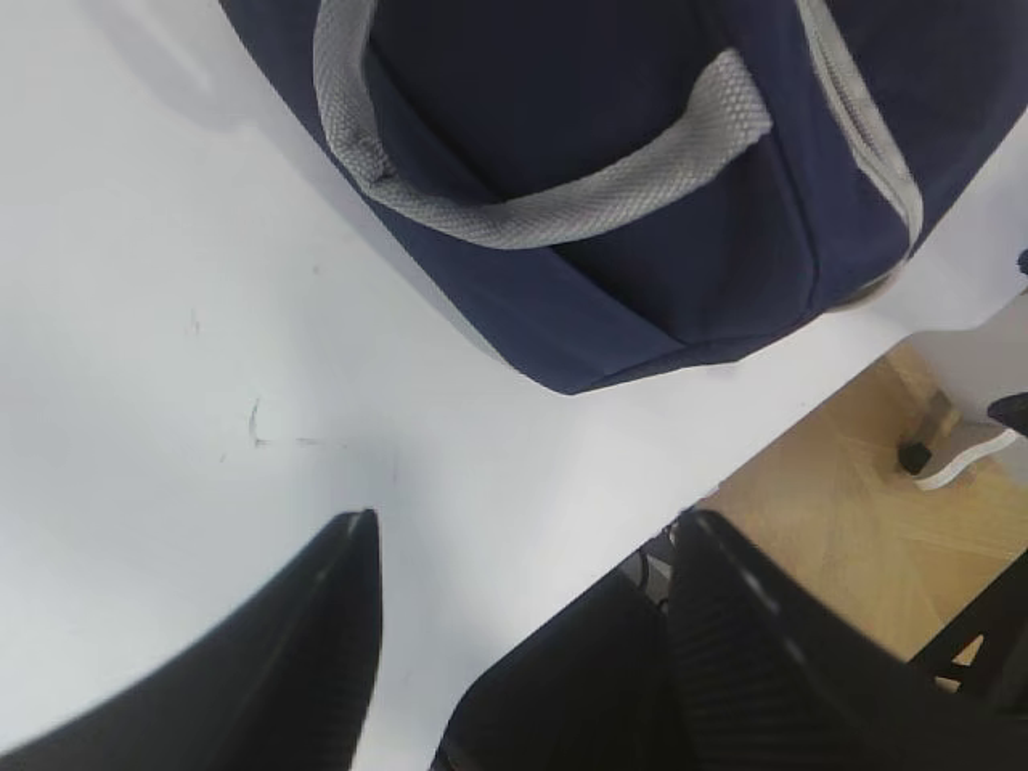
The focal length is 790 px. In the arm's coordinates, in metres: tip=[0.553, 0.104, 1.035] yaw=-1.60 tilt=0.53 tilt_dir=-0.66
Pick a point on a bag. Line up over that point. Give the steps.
Bag: at (640, 188)
Where the gripper would land: (338, 456)
Gap right in the image: about 0.050 m
Gap up in the image: about 0.078 m
Image right, in the arm's axes = (cos(yaw), sin(yaw)) = (cos(-1.60), sin(-1.60)) = (-0.029, -1.000)
Image up, in the arm's axes = (-sin(yaw), cos(yaw)) = (1.000, -0.029)
Move = gap right * image right + gap up * image up = 0.050 * (-0.029, -1.000) + 0.078 * (1.000, -0.029) = (0.077, -0.052) m
New position = tip + move = (0.553, 0.104) + (0.077, -0.052) = (0.630, 0.052) m
Distance to move = sqrt(0.077^2 + (-0.052)^2) = 0.093 m
Already lined up (within 0.02 m)? 0.093 >= 0.02, so no
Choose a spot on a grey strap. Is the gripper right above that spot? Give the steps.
Grey strap: at (726, 119)
Where the gripper would land: (338, 456)
Gap right in the image: about 0.055 m
Gap up in the image: about 0.087 m
Image right, in the arm's axes = (cos(yaw), sin(yaw)) = (cos(-1.60), sin(-1.60)) = (-0.029, -1.000)
Image up, in the arm's axes = (-sin(yaw), cos(yaw)) = (1.000, -0.029)
Move = gap right * image right + gap up * image up = 0.055 * (-0.029, -1.000) + 0.087 * (1.000, -0.029) = (0.085, -0.058) m
New position = tip + move = (0.553, 0.104) + (0.085, -0.058) = (0.638, 0.046) m
Distance to move = sqrt(0.085^2 + (-0.058)^2) = 0.103 m
Lined up (within 0.02 m)? 0.103 >= 0.02, so no
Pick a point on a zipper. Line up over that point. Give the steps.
Zipper: at (876, 151)
Where the gripper would land: (338, 456)
Gap right in the image: about 0.101 m
Gap up in the image: about 0.086 m
Image right, in the arm's axes = (cos(yaw), sin(yaw)) = (cos(-1.60), sin(-1.60)) = (-0.029, -1.000)
Image up, in the arm's axes = (-sin(yaw), cos(yaw)) = (1.000, -0.029)
Move = gap right * image right + gap up * image up = 0.101 * (-0.029, -1.000) + 0.086 * (1.000, -0.029) = (0.083, -0.103) m
New position = tip + move = (0.553, 0.104) + (0.083, -0.103) = (0.636, 0.001) m
Distance to move = sqrt(0.083^2 + (-0.103)^2) = 0.132 m
Already lined up (within 0.02 m)? 0.132 >= 0.02, so no
